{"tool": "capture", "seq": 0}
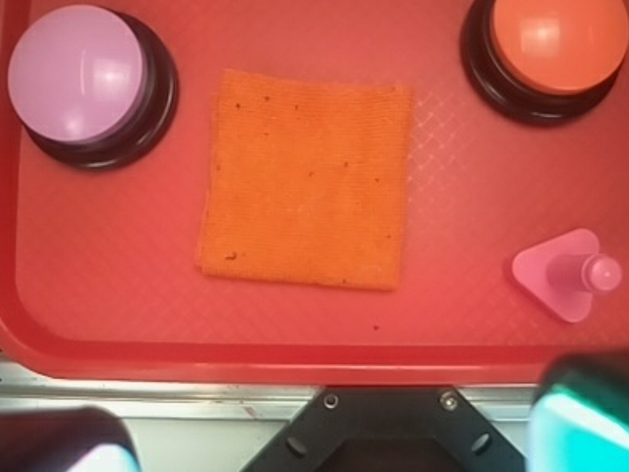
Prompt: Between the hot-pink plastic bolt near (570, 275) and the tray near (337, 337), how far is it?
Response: Approx. 123 mm

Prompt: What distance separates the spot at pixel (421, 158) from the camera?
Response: Approx. 282 mm

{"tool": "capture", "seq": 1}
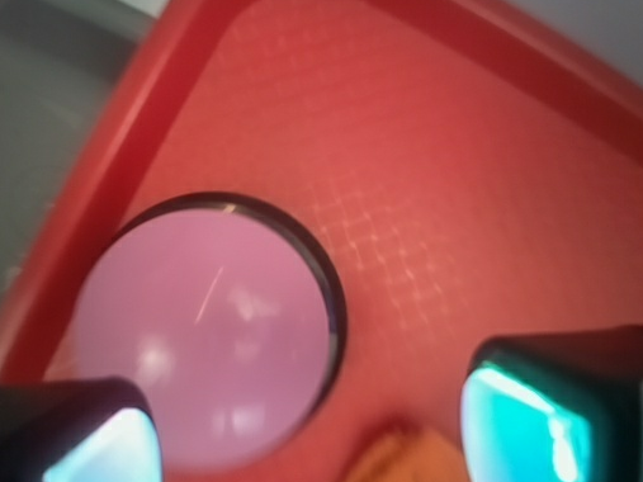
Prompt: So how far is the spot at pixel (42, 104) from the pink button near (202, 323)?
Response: Approx. 158 mm

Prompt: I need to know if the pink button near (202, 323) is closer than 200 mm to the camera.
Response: Yes

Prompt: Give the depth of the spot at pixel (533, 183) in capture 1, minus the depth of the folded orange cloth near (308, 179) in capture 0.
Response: -117 mm

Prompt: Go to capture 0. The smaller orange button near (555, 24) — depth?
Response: Approx. 250 mm

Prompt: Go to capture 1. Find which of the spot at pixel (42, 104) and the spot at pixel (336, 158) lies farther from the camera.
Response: The spot at pixel (42, 104)

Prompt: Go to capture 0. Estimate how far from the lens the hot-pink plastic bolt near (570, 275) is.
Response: Approx. 259 mm

